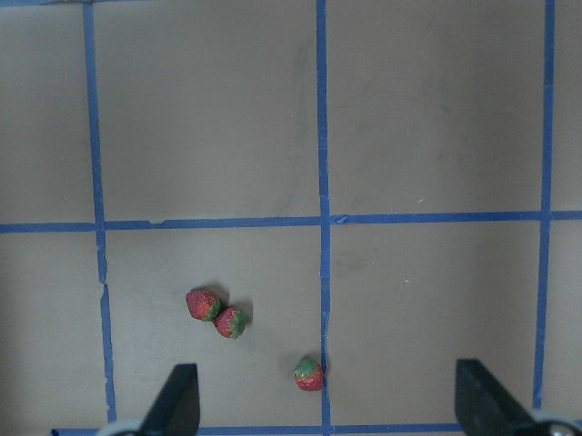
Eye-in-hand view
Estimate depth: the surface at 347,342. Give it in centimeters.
46.5 cm
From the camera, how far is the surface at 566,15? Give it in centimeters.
43.5 cm
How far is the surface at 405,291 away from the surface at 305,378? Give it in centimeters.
14.2 cm
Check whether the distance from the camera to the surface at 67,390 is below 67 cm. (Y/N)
Y
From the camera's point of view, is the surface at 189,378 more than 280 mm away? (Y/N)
N
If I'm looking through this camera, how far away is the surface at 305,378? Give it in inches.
17.3 in
